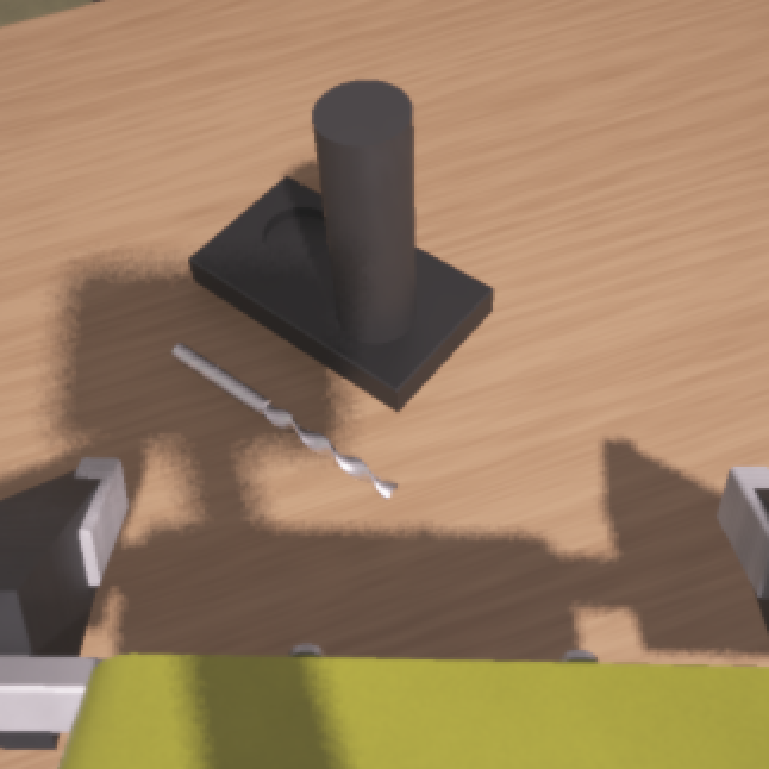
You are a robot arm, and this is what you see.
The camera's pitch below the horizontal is 55 degrees.
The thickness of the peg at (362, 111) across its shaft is 20 mm.
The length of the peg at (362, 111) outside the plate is 63 mm.
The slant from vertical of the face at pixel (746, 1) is 90 degrees.
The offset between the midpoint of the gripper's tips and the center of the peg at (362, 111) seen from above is 71 mm.
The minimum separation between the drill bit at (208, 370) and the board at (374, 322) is 17 mm.
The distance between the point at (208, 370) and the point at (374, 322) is 46 mm.
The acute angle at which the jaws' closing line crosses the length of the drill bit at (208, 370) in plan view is 37 degrees.
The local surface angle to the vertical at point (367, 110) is 90 degrees.
